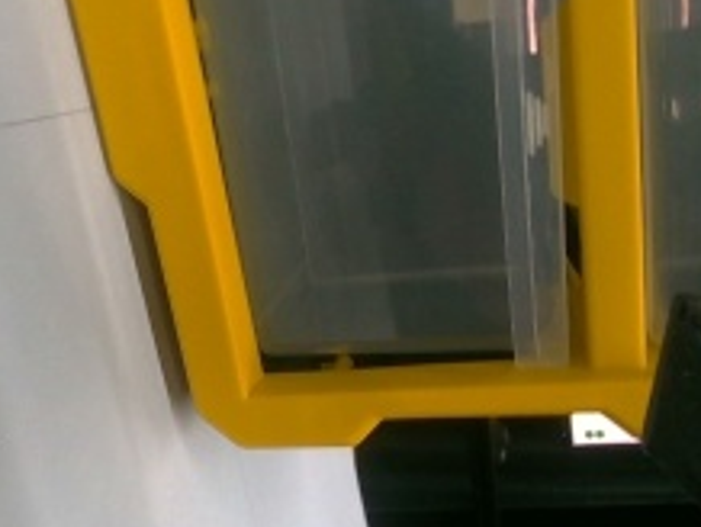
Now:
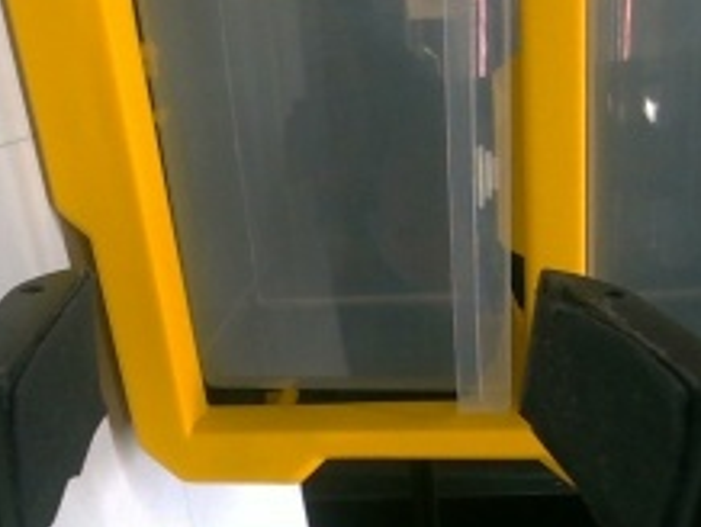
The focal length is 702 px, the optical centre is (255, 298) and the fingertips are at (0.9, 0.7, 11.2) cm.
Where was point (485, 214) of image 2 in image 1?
[536, 162]
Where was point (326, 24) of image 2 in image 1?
[370, 8]
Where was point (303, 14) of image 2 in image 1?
out of view
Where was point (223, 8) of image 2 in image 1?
out of view
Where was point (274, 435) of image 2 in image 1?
[331, 397]
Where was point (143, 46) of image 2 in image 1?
[195, 22]
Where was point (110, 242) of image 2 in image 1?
[166, 211]
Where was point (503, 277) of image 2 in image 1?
[557, 241]
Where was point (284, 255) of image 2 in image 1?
[336, 226]
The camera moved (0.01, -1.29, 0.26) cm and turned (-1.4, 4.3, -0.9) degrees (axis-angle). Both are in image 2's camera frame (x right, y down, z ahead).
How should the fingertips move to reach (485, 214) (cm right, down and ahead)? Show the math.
Match in image 1: (536, 162)
Lens distortion: small
Corrected for the turn = (536, 162) rotated by (1.4, -4.3, 0.9) degrees = (480, 152)
Disparity in y = 152 − 214 = -62 px
Pixels from centre = 152 − 298 = -146 px
Depth = (focal length × move down − pixels from centre × move ahead) ÷ disparity = (702 × (-1.29) − (-146) × 0.26) ÷ (-62) = (-905.58 − (-37.96)) ÷ (-62) = -867.62 ÷ (-62) = 14.0 cm
Right of the camera = (x − centre x) × depth ÷ focal length = (485 − 255) × 14.0 ÷ 702 = 4.6 cm
Down from the camera = (y − centre y) × depth ÷ focal length = (214 − 298) × 14.0 ÷ 702 = -1.7 cm
From the fingertips = (right, down, depth) − fingertips = (4.6, -1.7, 14.0) − (0.9, 0.7, 11.2) = (3.7, -2.4, 2.8) cm
If I closed now, would that point be between the fingertips? no
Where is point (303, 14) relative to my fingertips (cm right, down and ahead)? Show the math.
Match in image 1: out of view, so can't triangulate
Depth ≈ 14.8 cm
Right of the camera = (x − centre x) × depth ÷ focal length = (303 − 255) × 14.8 ÷ 702 = 1.0 cm
Down from the camera = (y − centre y) × depth ÷ focal length = (14 − 298) × 14.8 ÷ 702 = -6.0 cm
From the fingertips = (right, down, depth) − fingertips = (1.0, -6.0, 14.8) − (0.9, 0.7, 11.2) = (0.1, -6.7, 3.6) cm
If I closed now, would that point be between the fingertips? no
